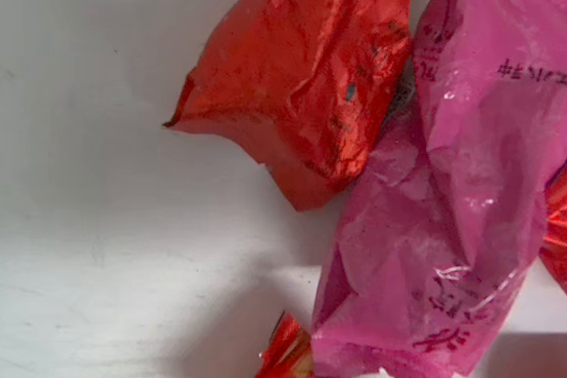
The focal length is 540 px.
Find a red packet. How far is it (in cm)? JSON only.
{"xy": [293, 80], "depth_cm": 13.4}
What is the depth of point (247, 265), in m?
0.167
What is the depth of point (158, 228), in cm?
15.9
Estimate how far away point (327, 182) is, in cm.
15.3
